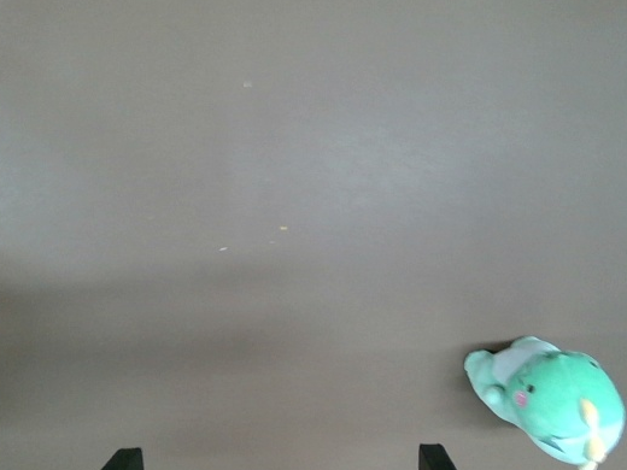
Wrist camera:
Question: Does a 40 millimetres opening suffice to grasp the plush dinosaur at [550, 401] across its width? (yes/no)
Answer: no

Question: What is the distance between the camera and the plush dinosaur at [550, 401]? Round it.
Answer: About 0.44 metres.

